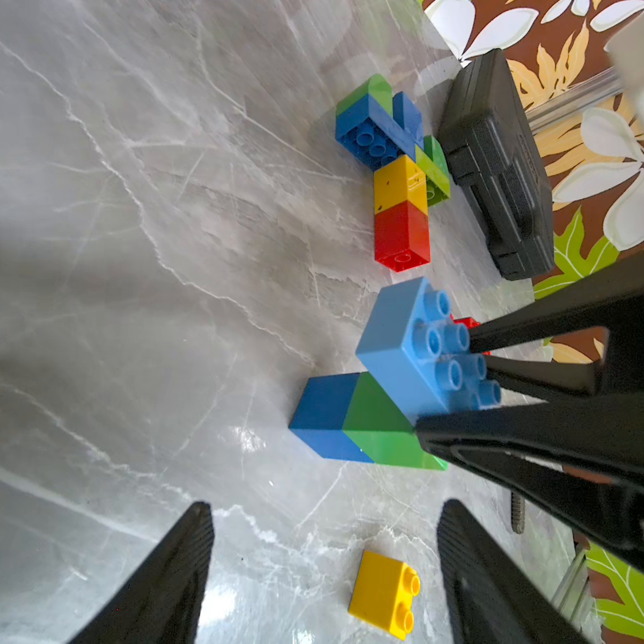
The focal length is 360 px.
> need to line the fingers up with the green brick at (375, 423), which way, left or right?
right
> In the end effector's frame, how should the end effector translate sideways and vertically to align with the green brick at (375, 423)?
22 mm right / 22 mm down
